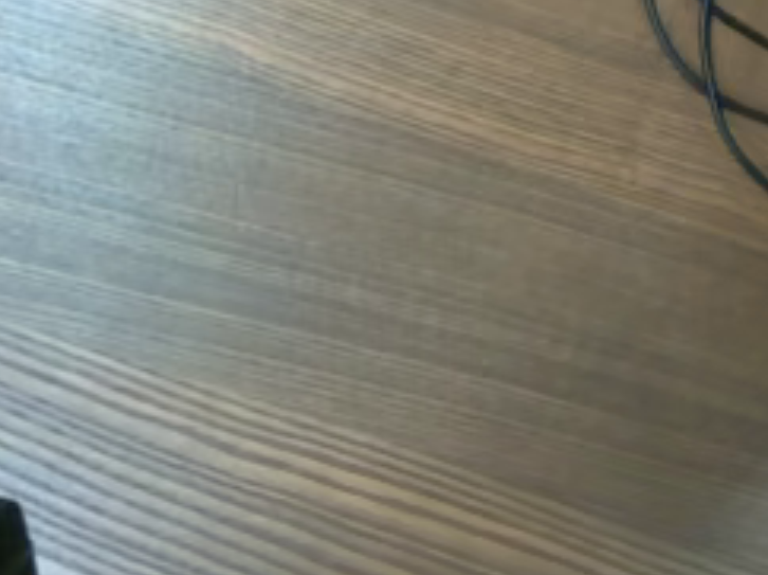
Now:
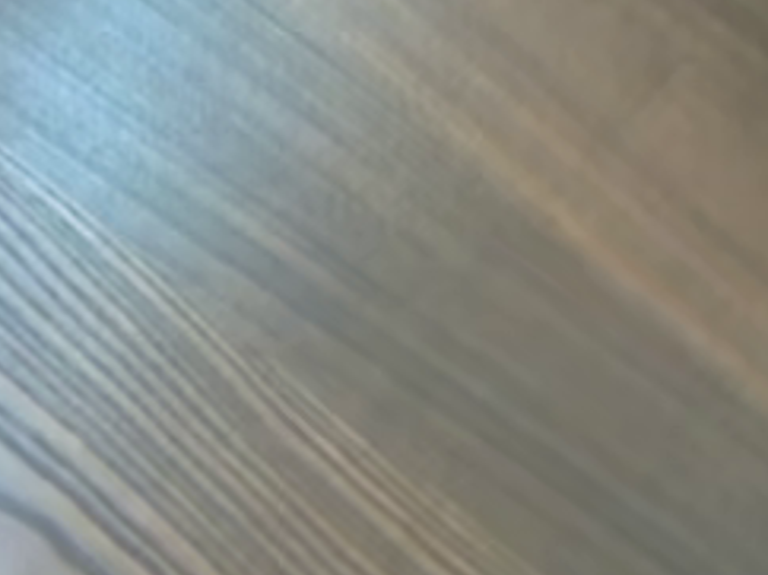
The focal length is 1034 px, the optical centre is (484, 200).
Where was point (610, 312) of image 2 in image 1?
[327, 123]
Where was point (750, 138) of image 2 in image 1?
out of view
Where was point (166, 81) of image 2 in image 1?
out of view
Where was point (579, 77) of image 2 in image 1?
out of view
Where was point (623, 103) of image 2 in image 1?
out of view
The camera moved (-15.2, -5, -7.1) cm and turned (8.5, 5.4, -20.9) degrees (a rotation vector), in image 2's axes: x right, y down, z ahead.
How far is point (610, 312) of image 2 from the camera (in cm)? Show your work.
In image 1: (327, 123)
Lens distortion: small
Corrected for the turn = (327, 123) rotated by (-8.5, -5.4, 20.9) degrees = (239, 204)
Shift in x = 239 - 610 = -371 px
Pixels from centre = 239 - 484 = -245 px
Depth = (focal length × move right - pixels from centre × move ahead) / shift = (1034 × (-15.2) - (-245) × (-7.1)) / (-371) = (-15716.8 - 1739.5) / (-371) = -17456.3 / (-371) = 47.1 cm
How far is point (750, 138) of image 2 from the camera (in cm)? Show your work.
In image 1: out of view, so can't triangulate
Estimated depth ≈ 49.1 cm
